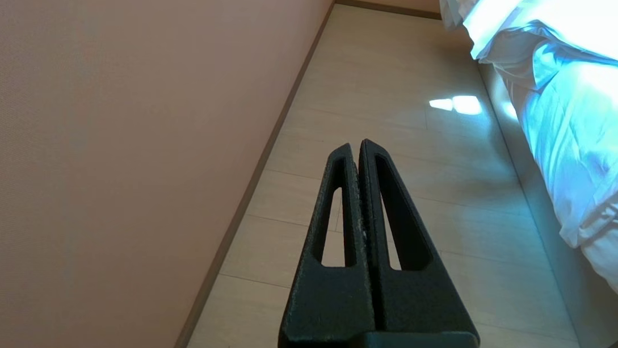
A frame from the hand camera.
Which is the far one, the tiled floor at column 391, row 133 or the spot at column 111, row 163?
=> the tiled floor at column 391, row 133
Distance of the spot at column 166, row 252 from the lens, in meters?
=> 0.652 meters
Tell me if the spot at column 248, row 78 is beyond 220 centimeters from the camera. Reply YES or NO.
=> NO
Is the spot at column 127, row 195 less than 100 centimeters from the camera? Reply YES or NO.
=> YES
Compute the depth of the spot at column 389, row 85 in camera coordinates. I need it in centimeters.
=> 171.5 centimeters
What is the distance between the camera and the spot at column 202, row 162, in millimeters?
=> 741 millimeters
